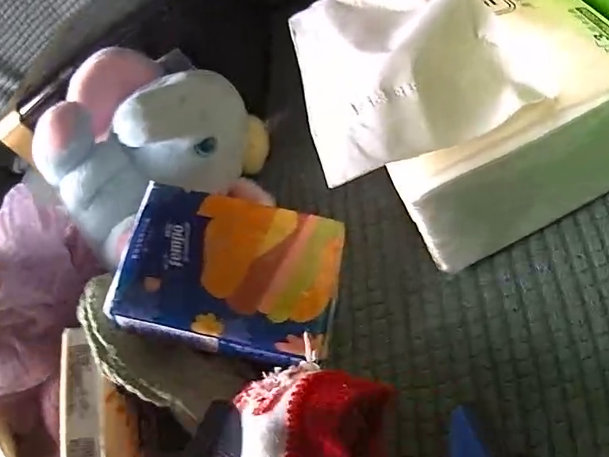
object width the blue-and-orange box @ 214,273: 7.4 cm
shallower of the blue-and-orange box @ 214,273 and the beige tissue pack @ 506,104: the beige tissue pack
